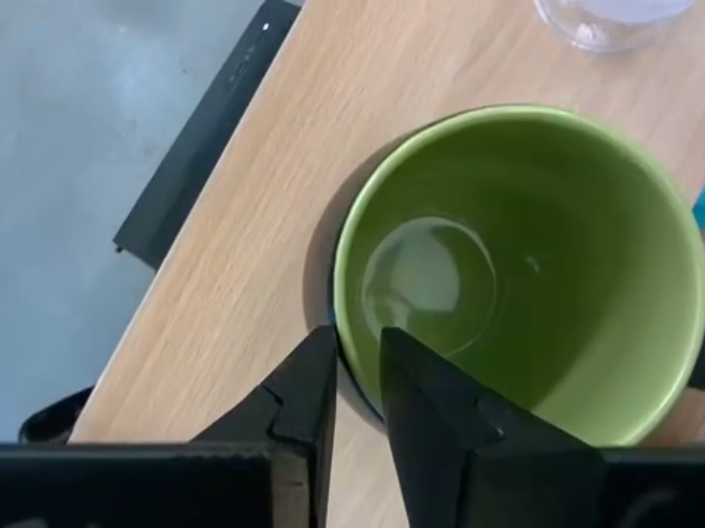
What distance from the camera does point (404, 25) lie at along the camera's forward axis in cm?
19.9

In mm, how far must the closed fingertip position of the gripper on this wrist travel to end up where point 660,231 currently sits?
83

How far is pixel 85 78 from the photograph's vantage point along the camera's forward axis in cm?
109.2

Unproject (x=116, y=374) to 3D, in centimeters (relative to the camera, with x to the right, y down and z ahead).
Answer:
(-10.5, 4.9, 20.4)

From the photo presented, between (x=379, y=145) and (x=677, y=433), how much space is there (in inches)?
13.02

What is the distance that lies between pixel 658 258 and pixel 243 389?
165 millimetres

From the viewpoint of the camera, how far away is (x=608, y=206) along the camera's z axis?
13.7 cm

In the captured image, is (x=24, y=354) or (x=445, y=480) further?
(x=24, y=354)

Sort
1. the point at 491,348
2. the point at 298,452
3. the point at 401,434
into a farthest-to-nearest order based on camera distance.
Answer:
the point at 491,348 → the point at 401,434 → the point at 298,452

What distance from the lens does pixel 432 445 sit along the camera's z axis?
0.072 metres

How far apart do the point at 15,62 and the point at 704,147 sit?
136.2 cm

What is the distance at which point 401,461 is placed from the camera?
0.090 meters

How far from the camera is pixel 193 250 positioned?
0.652 ft

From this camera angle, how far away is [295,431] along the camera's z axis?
0.200 ft

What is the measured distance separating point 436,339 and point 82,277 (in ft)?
3.766

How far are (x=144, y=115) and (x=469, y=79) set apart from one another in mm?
1079

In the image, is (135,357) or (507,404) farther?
(135,357)

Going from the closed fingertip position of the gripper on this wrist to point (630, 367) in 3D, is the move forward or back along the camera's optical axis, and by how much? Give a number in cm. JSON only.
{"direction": "forward", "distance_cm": 2.8}

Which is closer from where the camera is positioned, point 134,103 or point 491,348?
point 491,348

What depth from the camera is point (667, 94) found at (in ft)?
0.728

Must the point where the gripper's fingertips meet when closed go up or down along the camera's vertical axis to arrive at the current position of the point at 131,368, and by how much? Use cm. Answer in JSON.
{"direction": "down", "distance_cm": 2.7}

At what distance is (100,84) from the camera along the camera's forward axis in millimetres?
1094

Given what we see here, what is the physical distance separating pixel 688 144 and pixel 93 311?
3.912 ft

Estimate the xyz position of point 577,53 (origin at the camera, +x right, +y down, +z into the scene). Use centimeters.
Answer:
(10.1, -9.5, 22.1)

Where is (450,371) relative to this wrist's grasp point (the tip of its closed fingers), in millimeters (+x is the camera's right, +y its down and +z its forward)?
(13, -2, -28)

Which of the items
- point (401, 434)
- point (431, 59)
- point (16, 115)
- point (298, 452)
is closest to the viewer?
point (298, 452)

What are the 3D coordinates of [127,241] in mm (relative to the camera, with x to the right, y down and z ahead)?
(-356, -36, 727)
